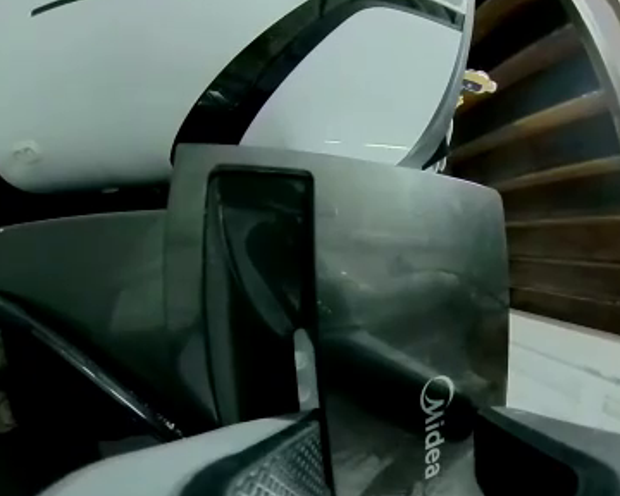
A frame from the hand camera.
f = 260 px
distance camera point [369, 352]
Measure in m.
0.077
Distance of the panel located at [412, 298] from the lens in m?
0.080
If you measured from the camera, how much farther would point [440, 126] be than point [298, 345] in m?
0.335
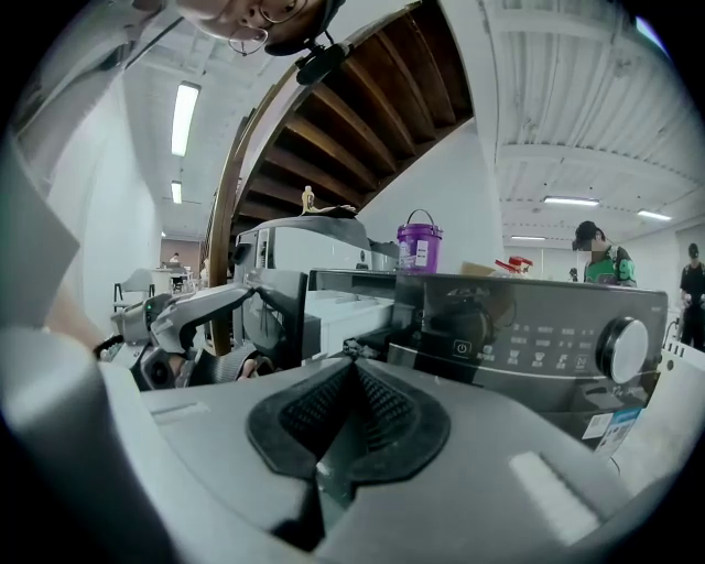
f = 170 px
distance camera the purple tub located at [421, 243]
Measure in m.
0.525
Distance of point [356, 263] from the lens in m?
0.692
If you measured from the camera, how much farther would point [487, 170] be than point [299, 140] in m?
0.220
